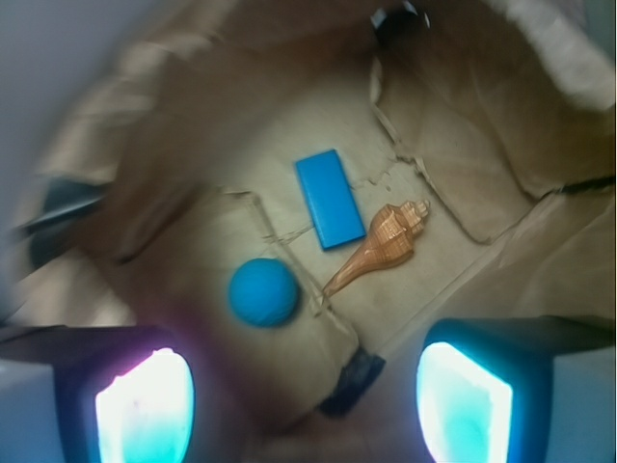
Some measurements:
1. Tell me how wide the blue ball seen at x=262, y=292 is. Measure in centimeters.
4.5
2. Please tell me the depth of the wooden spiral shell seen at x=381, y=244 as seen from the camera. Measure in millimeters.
192
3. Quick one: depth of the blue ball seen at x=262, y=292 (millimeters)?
189
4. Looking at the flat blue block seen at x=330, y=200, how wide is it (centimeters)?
3.0
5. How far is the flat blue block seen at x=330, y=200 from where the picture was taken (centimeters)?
20.6
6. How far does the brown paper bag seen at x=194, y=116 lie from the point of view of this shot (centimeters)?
19.4
